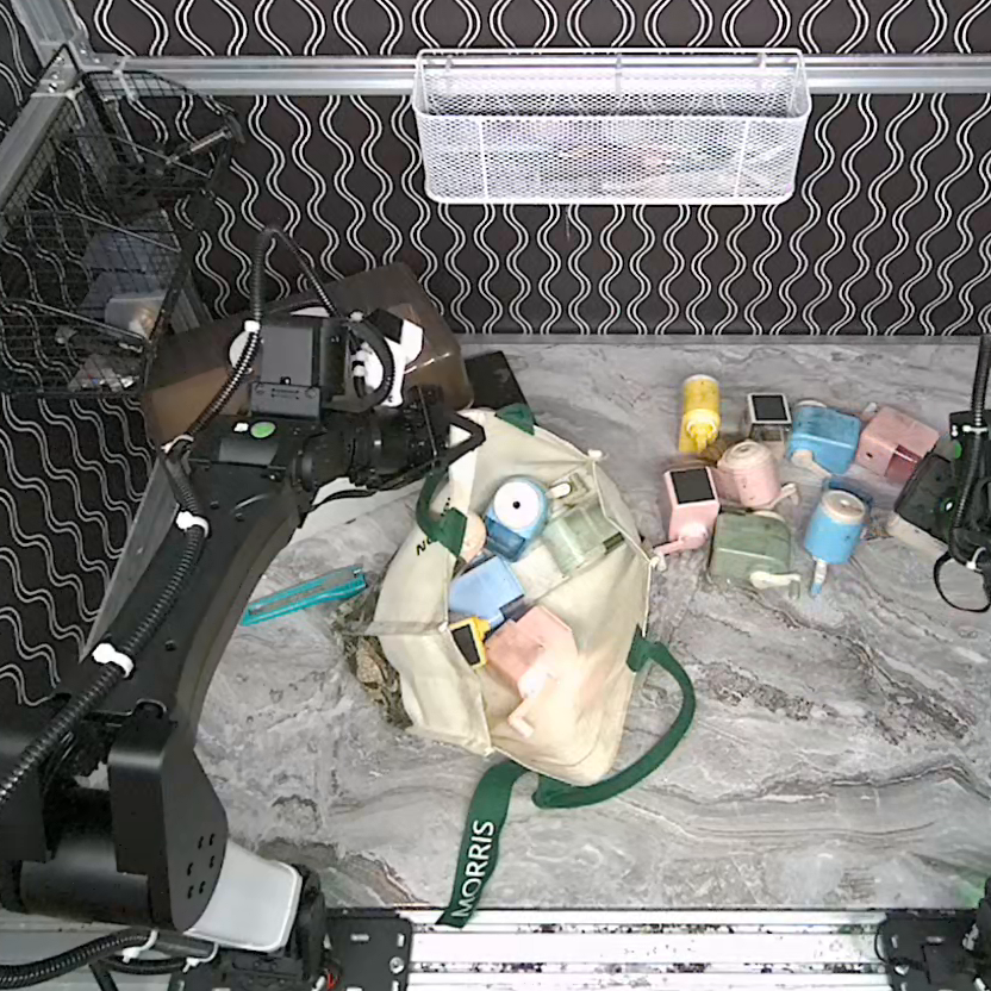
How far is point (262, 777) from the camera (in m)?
0.861
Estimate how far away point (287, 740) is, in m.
0.886
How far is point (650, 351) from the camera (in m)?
1.223
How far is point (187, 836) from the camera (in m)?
0.449
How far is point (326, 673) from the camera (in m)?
0.930
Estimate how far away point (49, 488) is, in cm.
91.5
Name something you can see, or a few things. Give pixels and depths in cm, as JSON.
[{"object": "teal utility knife", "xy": [353, 580], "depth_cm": 98.6}, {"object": "white wire basket", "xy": [734, 137], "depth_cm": 88.5}]
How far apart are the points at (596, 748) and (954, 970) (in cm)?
35.0
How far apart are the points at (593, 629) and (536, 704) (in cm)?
10.7
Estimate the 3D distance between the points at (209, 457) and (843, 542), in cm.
66.7
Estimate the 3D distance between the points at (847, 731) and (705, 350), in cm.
54.4
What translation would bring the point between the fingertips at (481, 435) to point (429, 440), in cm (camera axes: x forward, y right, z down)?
-10.7, -3.0, 0.4
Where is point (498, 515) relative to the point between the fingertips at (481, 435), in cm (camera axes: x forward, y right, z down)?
10.0, 0.6, 8.2
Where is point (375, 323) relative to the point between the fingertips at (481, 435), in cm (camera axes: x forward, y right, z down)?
-5.8, -8.4, -9.6
